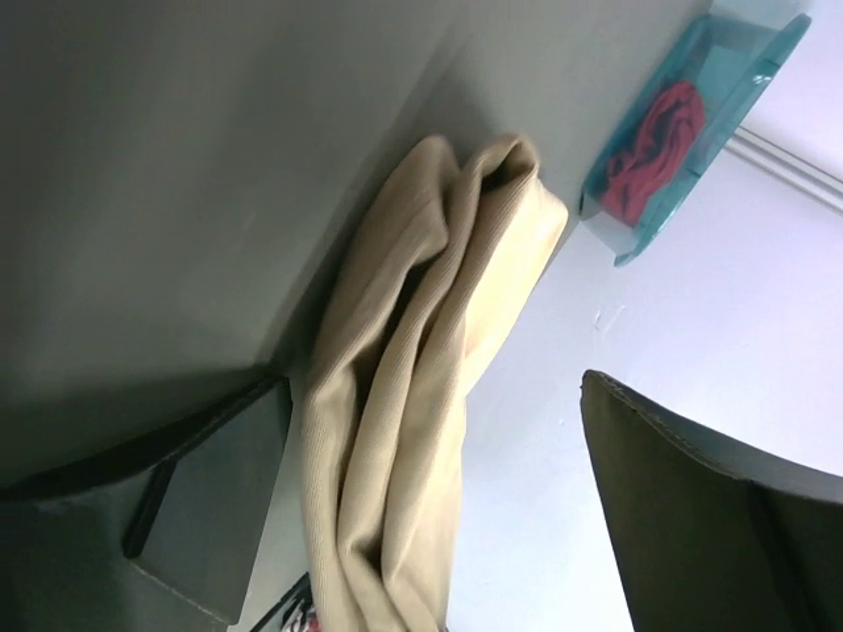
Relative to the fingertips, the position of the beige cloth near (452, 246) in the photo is higher.
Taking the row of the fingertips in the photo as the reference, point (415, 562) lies below it.
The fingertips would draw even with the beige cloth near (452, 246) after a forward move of 1.6 cm.
